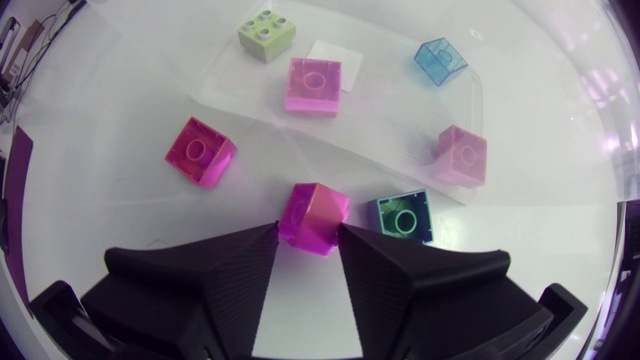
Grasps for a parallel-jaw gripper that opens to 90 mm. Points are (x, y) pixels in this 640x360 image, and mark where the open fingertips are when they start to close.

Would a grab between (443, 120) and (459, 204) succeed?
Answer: Yes

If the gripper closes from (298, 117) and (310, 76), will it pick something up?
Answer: No

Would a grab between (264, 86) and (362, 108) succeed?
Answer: Yes

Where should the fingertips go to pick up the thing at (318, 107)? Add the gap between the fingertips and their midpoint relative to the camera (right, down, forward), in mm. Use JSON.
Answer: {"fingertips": [[273, 94], [352, 98]], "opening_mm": 53, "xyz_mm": [1, -48, 145]}

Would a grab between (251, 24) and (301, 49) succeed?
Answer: Yes

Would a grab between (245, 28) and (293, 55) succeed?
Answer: Yes

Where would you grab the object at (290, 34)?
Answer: [[237, 68], [292, 18]]

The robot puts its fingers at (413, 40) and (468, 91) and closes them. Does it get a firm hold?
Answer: Yes

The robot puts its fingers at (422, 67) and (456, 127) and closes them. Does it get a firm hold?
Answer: No

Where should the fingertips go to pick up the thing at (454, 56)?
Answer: [[417, 44], [452, 96]]

